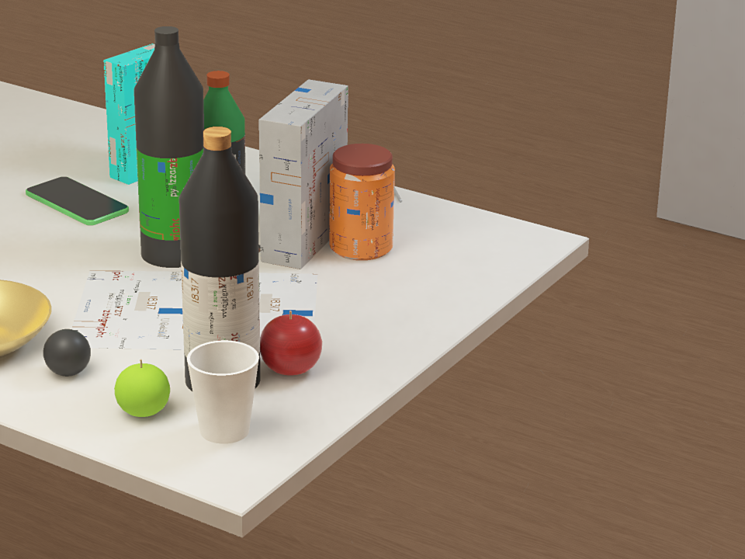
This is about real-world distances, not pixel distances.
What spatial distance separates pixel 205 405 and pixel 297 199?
44.7 centimetres

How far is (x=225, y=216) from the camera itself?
2.017m

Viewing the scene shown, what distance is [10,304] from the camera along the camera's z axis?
7.466ft

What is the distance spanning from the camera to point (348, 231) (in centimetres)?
242.5

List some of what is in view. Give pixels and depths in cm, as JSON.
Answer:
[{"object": "jar", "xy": [362, 202], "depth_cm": 240.2}, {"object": "cup", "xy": [223, 389], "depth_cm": 198.9}]

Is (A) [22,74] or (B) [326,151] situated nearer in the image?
(B) [326,151]

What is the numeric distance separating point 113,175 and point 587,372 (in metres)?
1.202

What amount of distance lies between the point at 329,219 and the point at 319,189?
6.9 cm

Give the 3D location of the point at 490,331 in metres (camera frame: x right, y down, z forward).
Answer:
(0.148, 0.065, 2.321)

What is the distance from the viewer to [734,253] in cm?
399.9

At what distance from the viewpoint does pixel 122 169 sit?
2.652 metres

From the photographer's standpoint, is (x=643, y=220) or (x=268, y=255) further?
(x=643, y=220)

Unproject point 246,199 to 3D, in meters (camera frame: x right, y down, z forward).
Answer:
(-0.139, -0.087, 2.030)

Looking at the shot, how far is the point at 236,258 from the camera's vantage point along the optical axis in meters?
2.045

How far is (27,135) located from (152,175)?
522mm

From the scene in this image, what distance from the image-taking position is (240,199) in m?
2.024

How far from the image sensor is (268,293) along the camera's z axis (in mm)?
2357

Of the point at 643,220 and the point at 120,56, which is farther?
the point at 643,220
